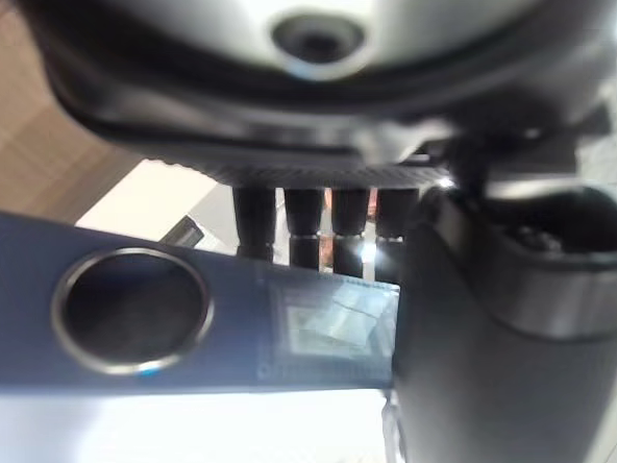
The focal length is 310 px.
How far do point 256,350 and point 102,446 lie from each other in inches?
1.45

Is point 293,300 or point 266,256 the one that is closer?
point 293,300

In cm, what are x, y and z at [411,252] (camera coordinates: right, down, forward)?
(2.1, 0.4, 6.0)

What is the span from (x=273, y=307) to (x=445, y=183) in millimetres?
49

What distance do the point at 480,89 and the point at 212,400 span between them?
2.79 inches

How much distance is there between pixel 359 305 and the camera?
0.282ft

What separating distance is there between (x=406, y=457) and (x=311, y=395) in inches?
1.10

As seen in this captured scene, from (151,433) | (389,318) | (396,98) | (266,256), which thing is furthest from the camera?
(266,256)

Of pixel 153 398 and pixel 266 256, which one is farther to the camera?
pixel 266 256

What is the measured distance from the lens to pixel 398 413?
0.070m

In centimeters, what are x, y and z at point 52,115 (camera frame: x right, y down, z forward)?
(-41.3, -18.7, 53.9)

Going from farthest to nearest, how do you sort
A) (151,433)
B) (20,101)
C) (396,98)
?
(20,101), (151,433), (396,98)

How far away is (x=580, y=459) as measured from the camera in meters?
0.045

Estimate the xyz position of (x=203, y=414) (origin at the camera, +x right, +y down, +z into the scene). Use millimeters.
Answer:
(-22, 38, 64)

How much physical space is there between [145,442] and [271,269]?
0.150 ft

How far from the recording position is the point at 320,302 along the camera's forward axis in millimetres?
81

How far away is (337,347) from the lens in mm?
73

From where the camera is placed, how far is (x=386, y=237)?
126 mm

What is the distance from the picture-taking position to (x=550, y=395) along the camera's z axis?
43 mm

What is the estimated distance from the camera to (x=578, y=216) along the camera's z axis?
0.149 feet

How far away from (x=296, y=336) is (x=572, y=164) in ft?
0.201

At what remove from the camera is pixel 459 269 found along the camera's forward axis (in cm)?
4.8
